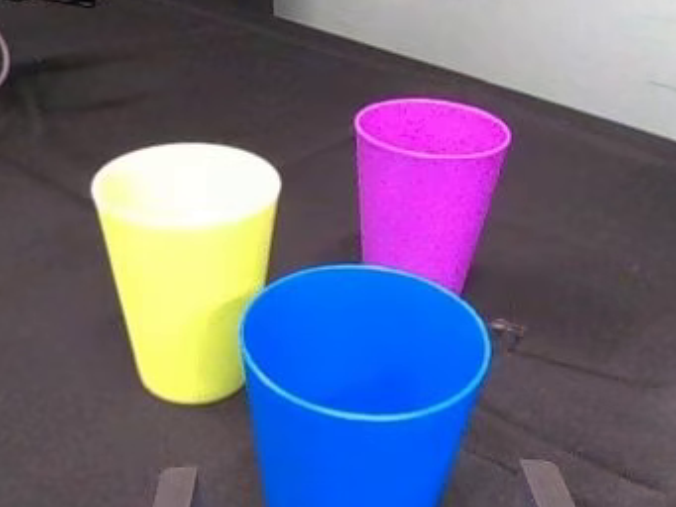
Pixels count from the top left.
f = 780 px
depth at point (x=296, y=347) (centimeters)	23.0
nearer the camera, point (x=657, y=44) or point (x=221, y=286)	point (x=221, y=286)
point (x=100, y=367) z-depth (centimeters)	30.4
